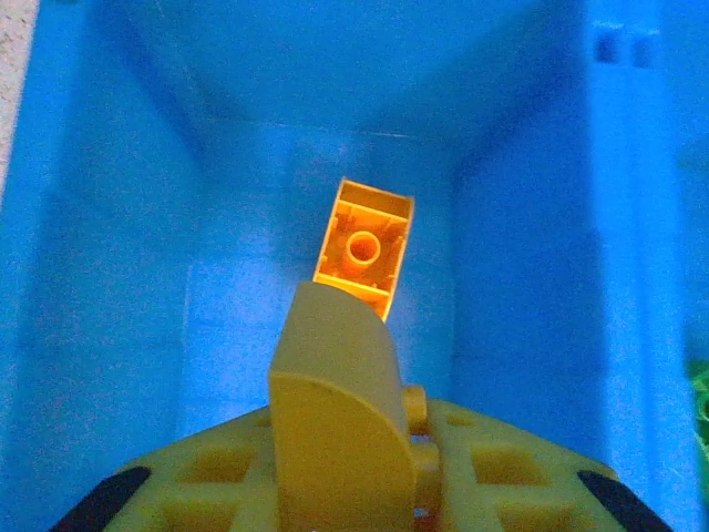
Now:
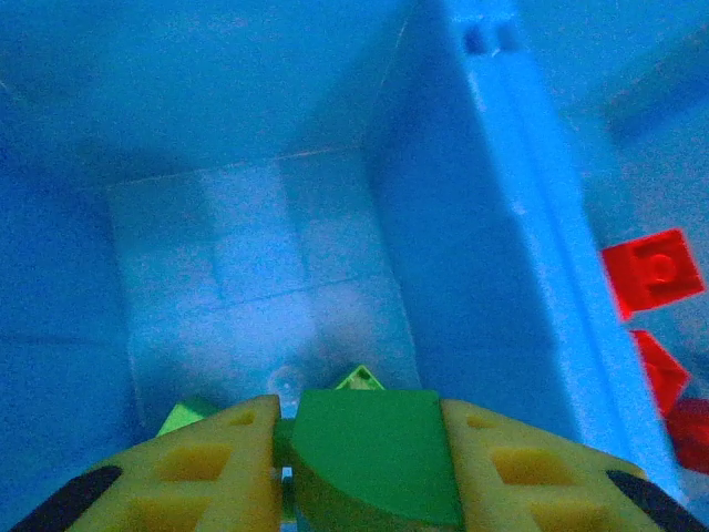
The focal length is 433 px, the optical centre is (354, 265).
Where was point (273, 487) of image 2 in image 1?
on the gripper
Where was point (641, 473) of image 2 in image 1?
on the gripper
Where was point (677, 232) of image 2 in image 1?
out of view
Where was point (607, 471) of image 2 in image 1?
on the gripper
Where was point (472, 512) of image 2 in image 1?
on the gripper
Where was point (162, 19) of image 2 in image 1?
out of view
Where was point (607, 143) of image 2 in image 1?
out of view
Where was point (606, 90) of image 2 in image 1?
out of view
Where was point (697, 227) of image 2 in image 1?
out of view
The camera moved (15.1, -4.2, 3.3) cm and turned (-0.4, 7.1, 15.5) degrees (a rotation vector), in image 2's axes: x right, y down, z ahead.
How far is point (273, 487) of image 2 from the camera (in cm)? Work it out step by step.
Same point in image 1: it moves with the camera, so can't triangulate
Depth by eye ≈ 7.8 cm
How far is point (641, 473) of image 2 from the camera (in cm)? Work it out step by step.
Same point in image 1: it moves with the camera, so can't triangulate
Depth by eye ≈ 6.2 cm
